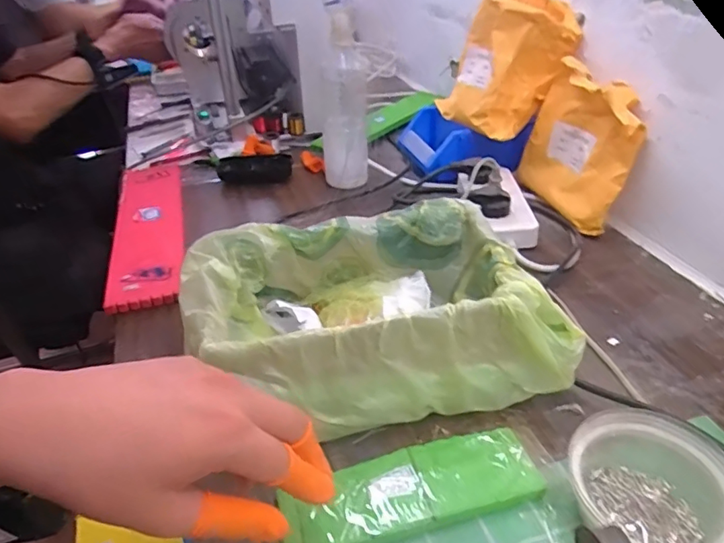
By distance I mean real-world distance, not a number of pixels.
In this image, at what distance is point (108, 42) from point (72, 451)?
862mm

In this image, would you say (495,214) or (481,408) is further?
(495,214)

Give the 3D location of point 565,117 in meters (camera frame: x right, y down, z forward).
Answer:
(0.252, -0.190, 0.660)

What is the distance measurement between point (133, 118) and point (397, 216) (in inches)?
30.41

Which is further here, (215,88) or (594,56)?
(215,88)

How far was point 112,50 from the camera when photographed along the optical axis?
2.960 feet

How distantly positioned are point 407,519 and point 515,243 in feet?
1.187

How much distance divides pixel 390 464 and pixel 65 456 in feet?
0.718

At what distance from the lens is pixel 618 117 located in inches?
22.40

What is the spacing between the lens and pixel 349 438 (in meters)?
0.412

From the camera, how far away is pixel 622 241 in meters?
0.634

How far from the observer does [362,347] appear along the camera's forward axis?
37.6 cm

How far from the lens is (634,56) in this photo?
1.911 feet

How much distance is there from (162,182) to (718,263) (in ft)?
2.263

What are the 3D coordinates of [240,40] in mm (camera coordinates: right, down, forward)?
(-221, -418, 966)

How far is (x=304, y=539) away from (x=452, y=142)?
551mm

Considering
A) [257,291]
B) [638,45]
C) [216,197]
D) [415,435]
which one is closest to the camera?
[415,435]

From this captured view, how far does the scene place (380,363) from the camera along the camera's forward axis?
1.259 feet

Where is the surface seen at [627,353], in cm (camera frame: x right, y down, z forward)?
(24.0, 7.4, 48.1)

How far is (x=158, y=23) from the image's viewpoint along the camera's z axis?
0.957 metres

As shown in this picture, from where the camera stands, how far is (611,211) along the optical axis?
0.652 metres

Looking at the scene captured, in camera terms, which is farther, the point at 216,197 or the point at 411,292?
the point at 216,197

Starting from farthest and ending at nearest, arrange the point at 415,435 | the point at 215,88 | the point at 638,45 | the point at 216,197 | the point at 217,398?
the point at 215,88 > the point at 216,197 > the point at 638,45 > the point at 415,435 > the point at 217,398
